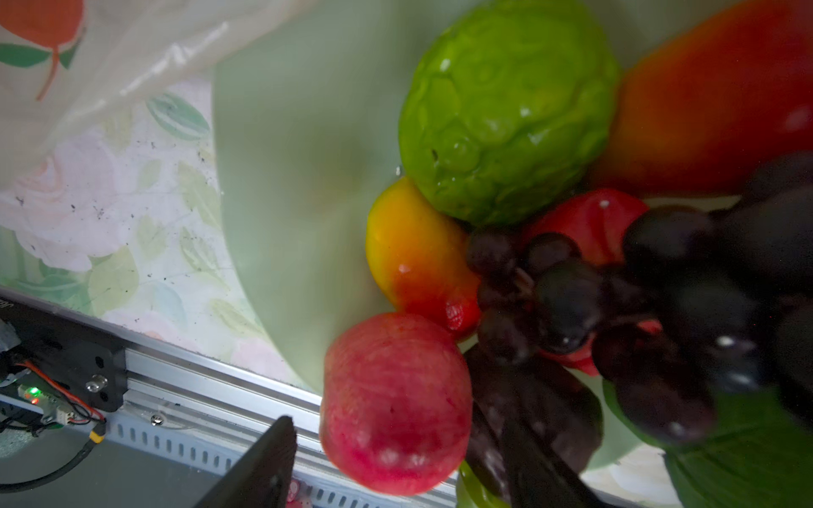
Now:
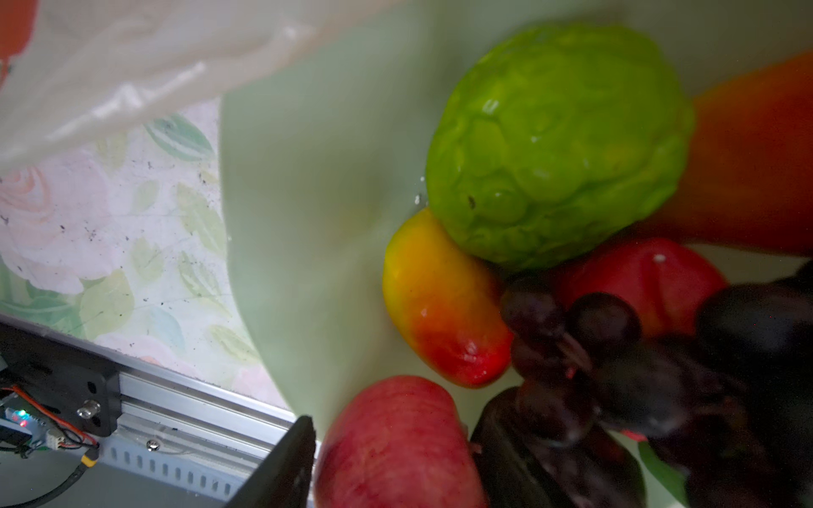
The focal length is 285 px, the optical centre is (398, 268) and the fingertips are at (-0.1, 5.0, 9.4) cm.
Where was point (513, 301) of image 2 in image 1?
[474, 244]
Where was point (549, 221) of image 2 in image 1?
[499, 165]
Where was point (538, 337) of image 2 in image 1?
[496, 274]
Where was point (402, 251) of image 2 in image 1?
[381, 212]
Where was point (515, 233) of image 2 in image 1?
[473, 181]
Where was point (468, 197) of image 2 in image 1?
[431, 151]
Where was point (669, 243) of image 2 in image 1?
[613, 191]
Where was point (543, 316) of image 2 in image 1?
[499, 254]
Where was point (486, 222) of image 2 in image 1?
[448, 173]
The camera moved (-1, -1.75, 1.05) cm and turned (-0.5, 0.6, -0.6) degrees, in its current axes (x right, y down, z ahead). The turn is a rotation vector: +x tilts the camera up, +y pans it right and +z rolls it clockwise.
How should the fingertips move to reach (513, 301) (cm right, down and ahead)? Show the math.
In image 1: (474, 244)
Lens distortion: small
With the camera's turn undone = (474, 244) rotated by (0.5, -0.6, 0.6) degrees = (471, 242)
Disparity in y = 242 - 301 = -59 px
Pixels from centre = 242 - 268 = -26 px
Depth = (focal length * move down - pixels from centre * move ahead) / disparity = (285 * (-1.75) - (-26) * 1.05) / (-59) = (-498.75 - (-27.3)) / (-59) = -471.45 / (-59) = 8.0 cm
Right of the camera = (x - centre x) * depth / focal length = (513 - 398) * 8.0 / 285 = 3.2 cm
Down from the camera = (y - centre y) * depth / focal length = (301 - 268) * 8.0 / 285 = 0.9 cm
Offset = (right, down, depth) - fingertips = (3.2, 0.9, 8.0) - (-0.1, 5.0, 9.4) = (3.3, -4.1, -1.4) cm
Would the fingertips close on that exact spot? no
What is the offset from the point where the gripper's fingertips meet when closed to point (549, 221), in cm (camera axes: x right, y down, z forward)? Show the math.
In image 1: (499, 165)
Lens distortion: small
With the camera's turn undone = (499, 165) rotated by (0.5, -0.6, 0.6) degrees = (497, 164)
Disparity in y = 164 - 221 = -57 px
Pixels from centre = 164 - 268 = -104 px
Depth = (focal length * move down - pixels from centre * move ahead) / disparity = (285 * (-1.75) - (-104) * 1.05) / (-57) = (-498.75 - (-109.2)) / (-57) = -389.55 / (-57) = 6.8 cm
Right of the camera = (x - centre x) * depth / focal length = (549 - 398) * 6.8 / 285 = 3.6 cm
Down from the camera = (y - centre y) * depth / focal length = (221 - 268) * 6.8 / 285 = -1.1 cm
Offset = (right, down, depth) - fingertips = (3.6, -1.1, 6.8) - (-0.1, 5.0, 9.4) = (3.7, -6.1, -2.6) cm
Would the fingertips close on that exact spot? no
